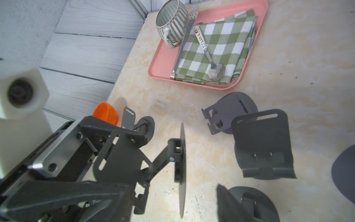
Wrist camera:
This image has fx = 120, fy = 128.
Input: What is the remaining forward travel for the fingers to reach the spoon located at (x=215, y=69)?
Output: Roughly 24.4 cm
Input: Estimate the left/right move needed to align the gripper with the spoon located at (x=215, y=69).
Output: Right 9.1 cm
